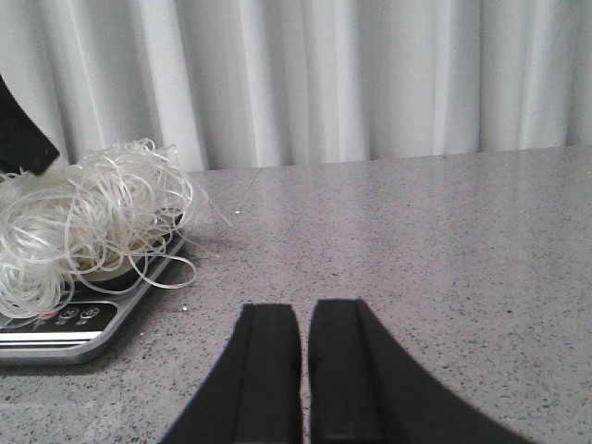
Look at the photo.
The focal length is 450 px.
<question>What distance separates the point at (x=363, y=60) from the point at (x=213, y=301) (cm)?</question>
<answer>approx. 45.2 cm</answer>
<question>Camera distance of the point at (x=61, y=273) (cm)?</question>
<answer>approx. 31.8 cm</answer>
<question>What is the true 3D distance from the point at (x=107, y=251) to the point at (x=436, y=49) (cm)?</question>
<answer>approx. 52.3 cm</answer>
